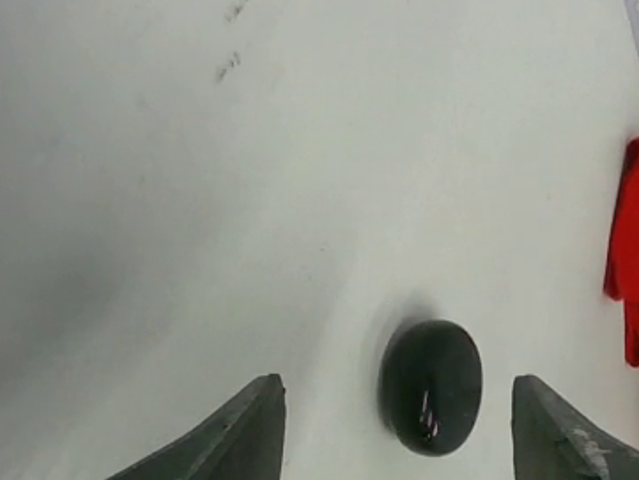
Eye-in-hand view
The depth of pixel x=496, y=381 is 31 cm.
Looking at pixel x=94, y=447 and pixel x=558, y=62, what sits nearer the lens is pixel x=94, y=447.
Along the camera's viewing axis, pixel x=34, y=397 is 15 cm out.
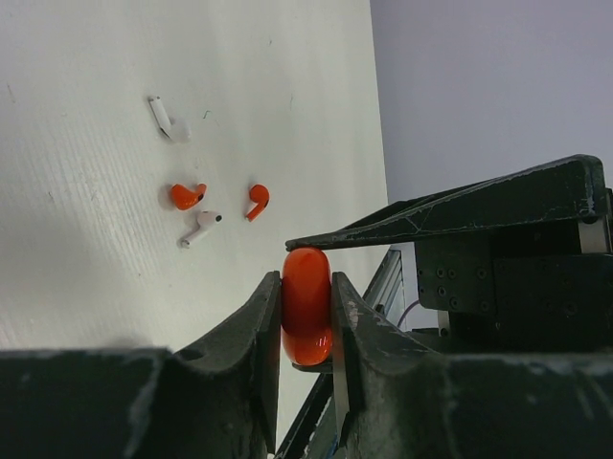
The depth of pixel x=157, y=85 is 22 cm.
Looking at pixel x=569, y=111 and pixel x=63, y=163, what sits nearer the lens is pixel x=63, y=163.
Along the camera's viewing axis, pixel x=533, y=164 is 69 cm out.
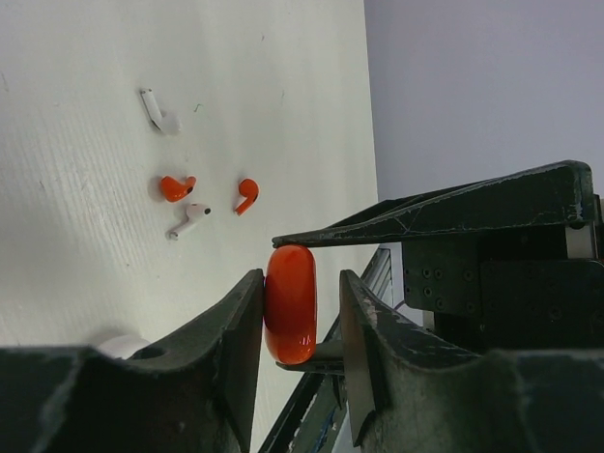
The depth of pixel x=268, y=130 is 36 cm.
Looking at pixel x=388, y=101 and pixel x=207, y=26, what sits nearer the lens is pixel x=207, y=26.
Along the camera's viewing axis, pixel x=216, y=367 is 6 cm out.
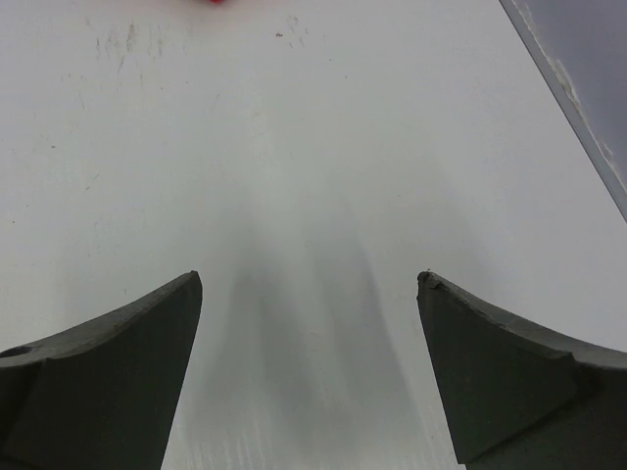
The depth of pixel x=79, y=427 is 7 cm.
Looking at pixel x=68, y=83 and pixel x=386, y=452, what sits nearer the lens is pixel x=386, y=452.
Along the camera's viewing axis, pixel x=417, y=154 is 23 cm out.
